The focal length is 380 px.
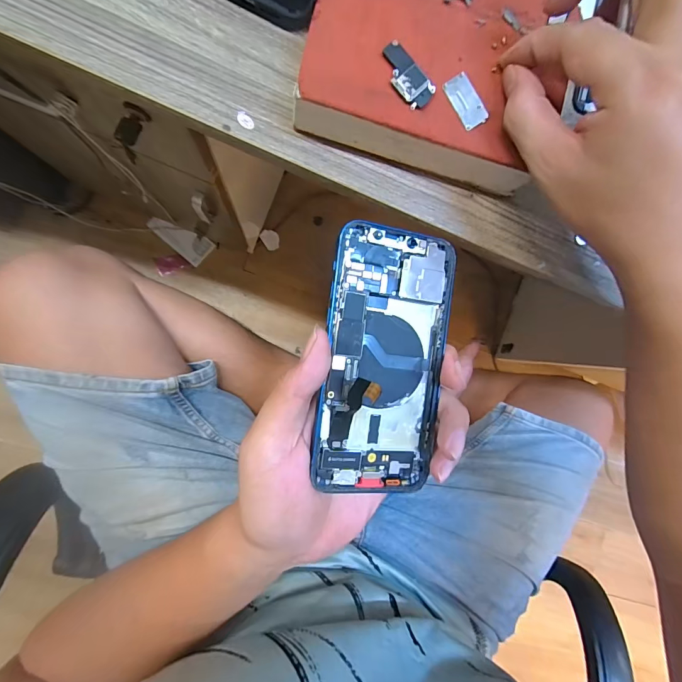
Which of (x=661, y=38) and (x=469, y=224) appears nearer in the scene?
(x=661, y=38)

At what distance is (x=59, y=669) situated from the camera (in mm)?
252

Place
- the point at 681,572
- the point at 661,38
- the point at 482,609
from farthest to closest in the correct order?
the point at 482,609 > the point at 681,572 > the point at 661,38

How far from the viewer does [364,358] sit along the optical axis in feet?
0.699

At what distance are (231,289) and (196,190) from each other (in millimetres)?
464

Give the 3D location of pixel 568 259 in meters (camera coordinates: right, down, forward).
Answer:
(0.168, -0.060, 0.281)

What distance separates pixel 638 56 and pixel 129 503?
0.457 meters

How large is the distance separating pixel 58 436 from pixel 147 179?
1.422 ft

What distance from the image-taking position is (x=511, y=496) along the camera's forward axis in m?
0.459

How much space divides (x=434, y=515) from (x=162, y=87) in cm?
47.7

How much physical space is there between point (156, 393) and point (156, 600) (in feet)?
0.558

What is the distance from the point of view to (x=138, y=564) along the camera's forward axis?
262 mm

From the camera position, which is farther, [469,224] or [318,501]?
[469,224]

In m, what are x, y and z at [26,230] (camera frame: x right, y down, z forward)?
(-0.730, -0.256, 0.879)

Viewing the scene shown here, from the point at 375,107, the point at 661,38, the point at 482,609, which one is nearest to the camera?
the point at 661,38

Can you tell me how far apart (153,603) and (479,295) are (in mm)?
1068

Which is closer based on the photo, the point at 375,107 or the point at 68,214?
the point at 375,107

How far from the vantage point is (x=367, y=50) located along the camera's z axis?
0.221 metres

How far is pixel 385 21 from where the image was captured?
223 mm

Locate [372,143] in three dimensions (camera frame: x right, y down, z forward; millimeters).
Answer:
(20, -129, 247)

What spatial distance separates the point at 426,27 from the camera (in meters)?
0.226

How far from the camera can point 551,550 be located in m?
0.455

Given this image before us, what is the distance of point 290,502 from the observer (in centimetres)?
19.3
